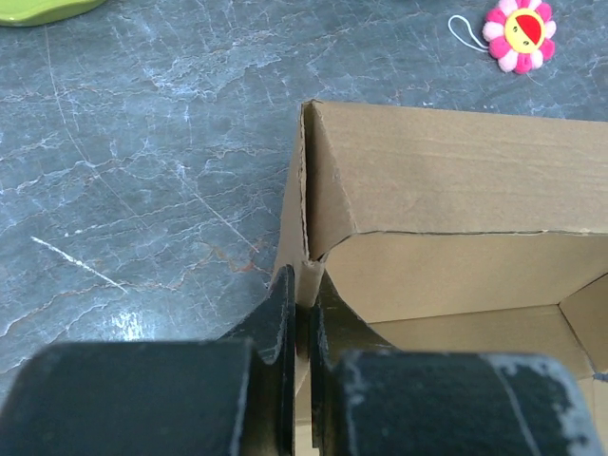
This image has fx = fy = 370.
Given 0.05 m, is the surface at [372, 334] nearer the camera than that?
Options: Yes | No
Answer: No
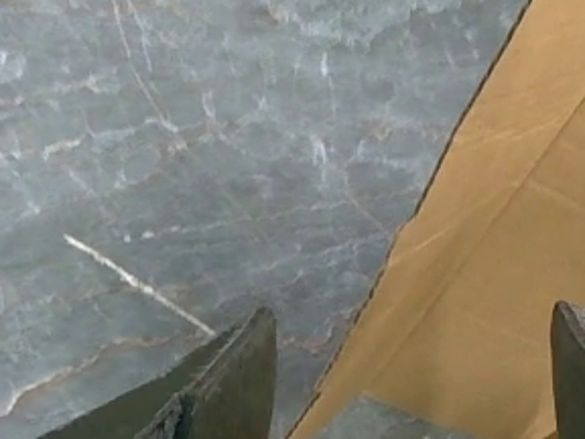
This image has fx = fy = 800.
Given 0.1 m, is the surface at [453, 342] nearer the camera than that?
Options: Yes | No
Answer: No
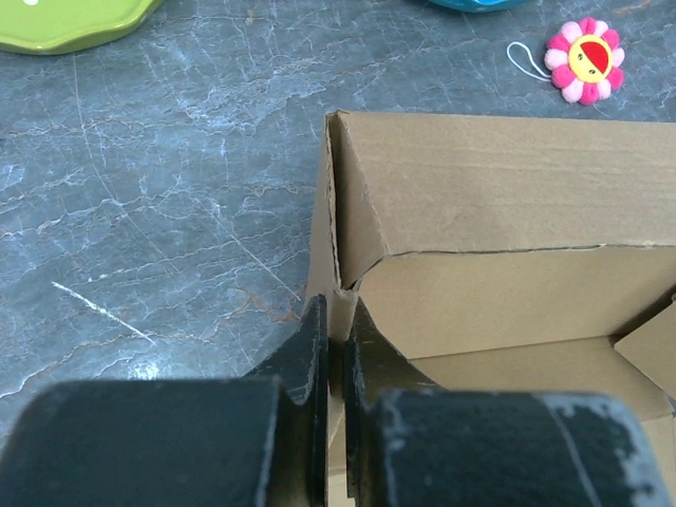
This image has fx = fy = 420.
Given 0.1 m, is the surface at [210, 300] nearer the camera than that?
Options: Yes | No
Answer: No
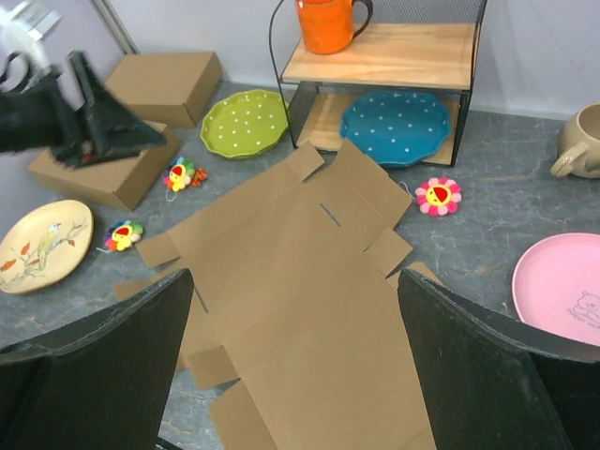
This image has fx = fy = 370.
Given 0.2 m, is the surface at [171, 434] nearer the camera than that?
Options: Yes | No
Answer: No
